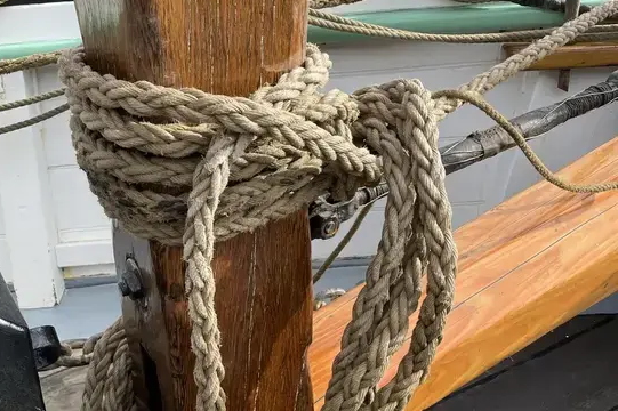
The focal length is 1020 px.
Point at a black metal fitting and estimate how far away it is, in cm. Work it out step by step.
Pixel: (45, 346)
Edges: (43, 325), (47, 367)
Apparent size = √((47 - 43)² + (367 - 325)²) = 42 px
Physical size ≈ 8.6 cm
Distance = focal length · physical size / apparent size = 1020 · 8.6 / 42 = 208.9 cm
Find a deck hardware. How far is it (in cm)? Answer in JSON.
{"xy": [569, 16], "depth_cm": 331.1}
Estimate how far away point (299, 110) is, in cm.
190.1
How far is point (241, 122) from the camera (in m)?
1.847
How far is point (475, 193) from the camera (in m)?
3.763
